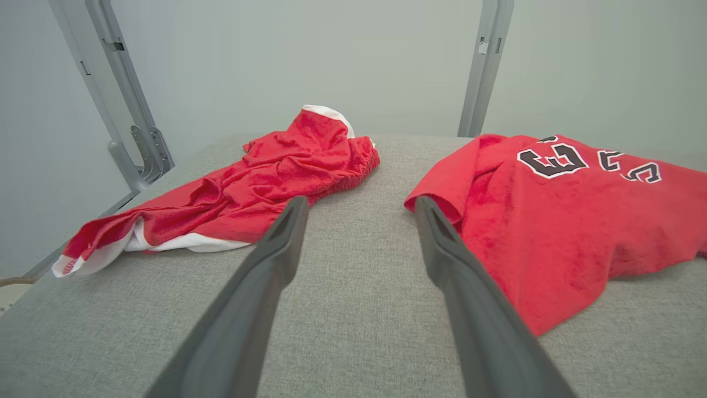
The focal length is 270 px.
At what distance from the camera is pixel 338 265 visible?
0.239m

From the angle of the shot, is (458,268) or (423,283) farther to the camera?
(423,283)

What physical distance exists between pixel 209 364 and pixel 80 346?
234mm

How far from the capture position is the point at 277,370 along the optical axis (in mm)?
180

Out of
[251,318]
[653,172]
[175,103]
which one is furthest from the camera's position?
[175,103]

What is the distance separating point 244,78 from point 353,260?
0.713m

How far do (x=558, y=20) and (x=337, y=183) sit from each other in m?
0.712

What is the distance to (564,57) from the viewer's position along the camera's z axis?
2.141 ft

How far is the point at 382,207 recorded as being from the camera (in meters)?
0.298

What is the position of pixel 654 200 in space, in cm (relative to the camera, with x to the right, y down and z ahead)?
(27.6, 0.9, 23.2)

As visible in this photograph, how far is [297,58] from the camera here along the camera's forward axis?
71.7 cm

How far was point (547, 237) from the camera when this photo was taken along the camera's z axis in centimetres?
22.8

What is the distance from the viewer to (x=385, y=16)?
25.30 inches

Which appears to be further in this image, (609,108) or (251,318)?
(609,108)

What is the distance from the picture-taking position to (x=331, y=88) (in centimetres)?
75.0

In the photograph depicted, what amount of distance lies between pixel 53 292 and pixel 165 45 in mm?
749

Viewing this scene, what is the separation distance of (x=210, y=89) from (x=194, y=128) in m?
0.154

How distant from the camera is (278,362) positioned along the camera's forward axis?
183mm

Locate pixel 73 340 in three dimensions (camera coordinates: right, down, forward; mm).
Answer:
(-213, 114, 192)

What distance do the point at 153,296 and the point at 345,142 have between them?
253 millimetres

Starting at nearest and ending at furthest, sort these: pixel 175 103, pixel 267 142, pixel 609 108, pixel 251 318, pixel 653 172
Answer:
1. pixel 251 318
2. pixel 653 172
3. pixel 267 142
4. pixel 609 108
5. pixel 175 103

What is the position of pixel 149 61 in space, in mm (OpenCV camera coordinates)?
(-586, -377, 759)

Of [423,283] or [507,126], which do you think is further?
[507,126]
